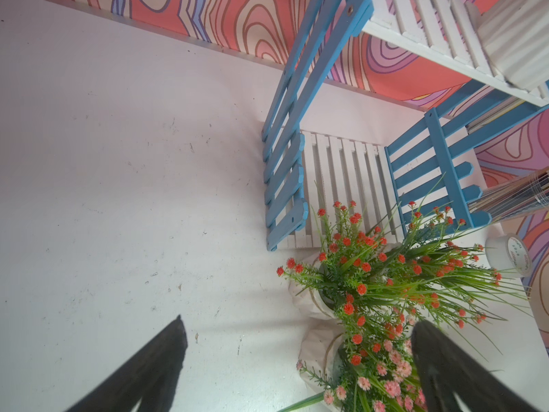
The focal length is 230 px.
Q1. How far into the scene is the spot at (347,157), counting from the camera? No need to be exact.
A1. It's 472 mm away.

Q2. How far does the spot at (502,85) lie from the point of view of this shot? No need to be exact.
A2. 217 mm.

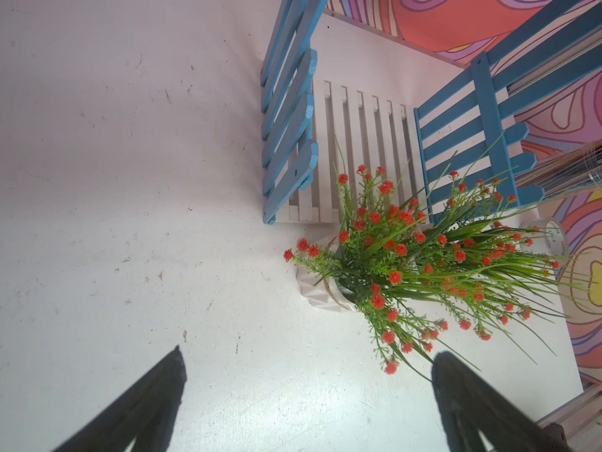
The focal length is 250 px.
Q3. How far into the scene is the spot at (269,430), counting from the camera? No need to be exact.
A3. It's 280 mm away.

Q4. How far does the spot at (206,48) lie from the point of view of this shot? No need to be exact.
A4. 337 mm.

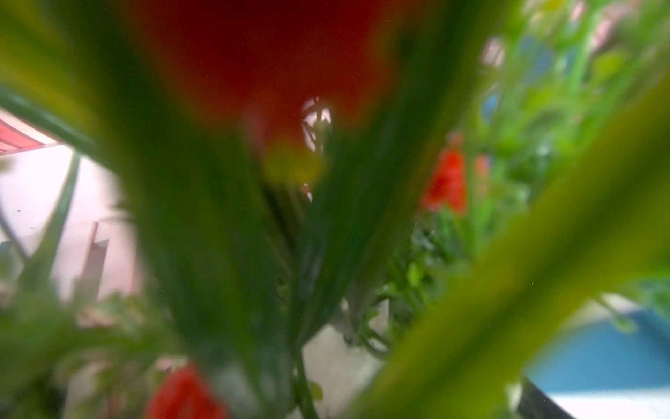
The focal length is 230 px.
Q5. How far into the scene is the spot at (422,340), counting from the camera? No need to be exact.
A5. It's 91 mm away.

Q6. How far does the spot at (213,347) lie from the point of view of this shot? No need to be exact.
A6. 91 mm.

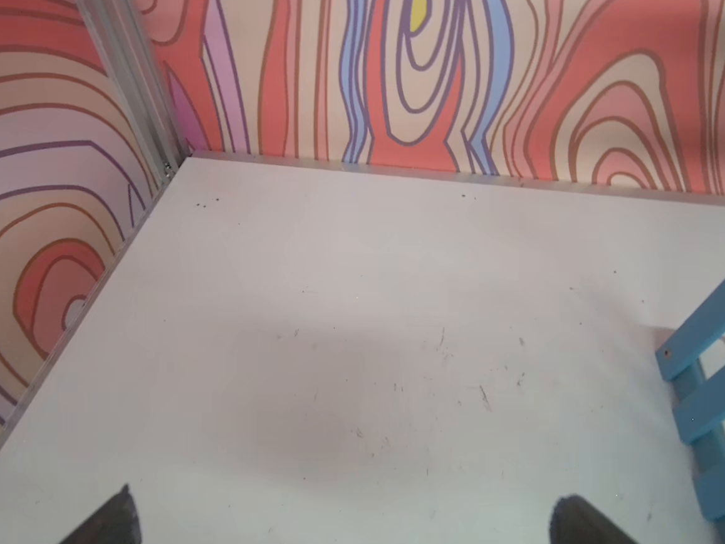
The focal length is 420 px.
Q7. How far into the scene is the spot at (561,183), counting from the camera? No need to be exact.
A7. It's 436 mm away.

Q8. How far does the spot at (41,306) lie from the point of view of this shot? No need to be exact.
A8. 334 mm.

